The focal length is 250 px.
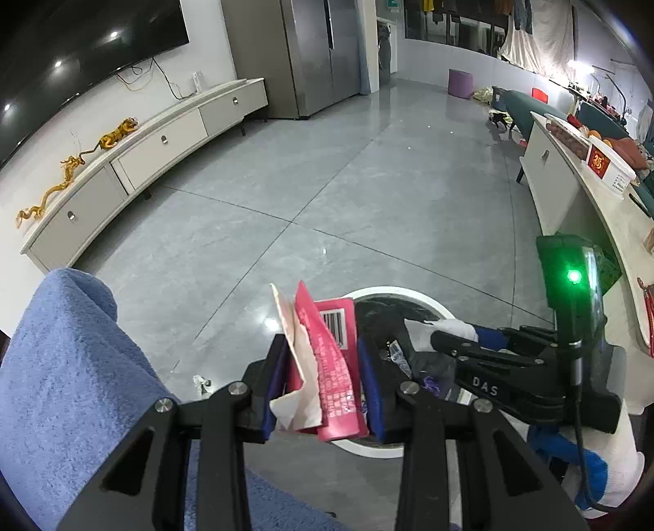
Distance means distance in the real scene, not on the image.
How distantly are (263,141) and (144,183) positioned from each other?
78.2 centimetres

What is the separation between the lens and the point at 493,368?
122 mm

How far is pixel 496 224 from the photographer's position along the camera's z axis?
2.734 ft

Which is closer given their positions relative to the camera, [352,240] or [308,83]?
[352,240]

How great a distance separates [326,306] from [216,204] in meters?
1.082

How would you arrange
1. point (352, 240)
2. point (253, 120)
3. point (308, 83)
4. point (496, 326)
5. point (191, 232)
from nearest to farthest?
point (496, 326), point (352, 240), point (191, 232), point (308, 83), point (253, 120)

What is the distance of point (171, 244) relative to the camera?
906 mm

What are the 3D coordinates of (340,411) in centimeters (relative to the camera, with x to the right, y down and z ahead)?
(0.6, 5.2, 8.6)

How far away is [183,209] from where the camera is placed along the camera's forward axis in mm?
1049

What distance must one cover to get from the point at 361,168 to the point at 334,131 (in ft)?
1.707

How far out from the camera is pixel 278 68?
126.0 centimetres

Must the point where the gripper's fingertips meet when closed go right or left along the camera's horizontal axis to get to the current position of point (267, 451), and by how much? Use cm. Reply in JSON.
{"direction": "left", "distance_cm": 12.8}

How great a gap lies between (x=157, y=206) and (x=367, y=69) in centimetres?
214.9

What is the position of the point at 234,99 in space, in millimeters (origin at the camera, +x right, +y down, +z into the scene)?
(-582, -1154, 1275)

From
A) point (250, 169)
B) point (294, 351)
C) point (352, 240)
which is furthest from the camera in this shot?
point (250, 169)

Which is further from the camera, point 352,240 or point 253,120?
point 253,120

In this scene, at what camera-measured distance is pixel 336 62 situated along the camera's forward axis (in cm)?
146.7

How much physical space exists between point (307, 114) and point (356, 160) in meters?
0.767

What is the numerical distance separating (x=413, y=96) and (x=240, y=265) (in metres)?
2.543

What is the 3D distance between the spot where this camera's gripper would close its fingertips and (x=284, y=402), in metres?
0.054

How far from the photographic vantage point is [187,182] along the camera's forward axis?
3.965ft

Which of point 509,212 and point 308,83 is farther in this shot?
point 308,83

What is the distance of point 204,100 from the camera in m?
1.113

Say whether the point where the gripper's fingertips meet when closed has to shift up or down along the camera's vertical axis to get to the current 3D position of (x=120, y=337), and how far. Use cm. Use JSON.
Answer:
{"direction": "down", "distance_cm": 3.9}

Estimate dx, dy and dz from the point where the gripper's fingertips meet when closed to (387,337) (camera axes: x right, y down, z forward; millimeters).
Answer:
(126, 88, 343)

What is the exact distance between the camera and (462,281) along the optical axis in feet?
2.274

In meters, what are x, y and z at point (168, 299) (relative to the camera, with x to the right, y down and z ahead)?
(-0.532, 0.081, 0.741)
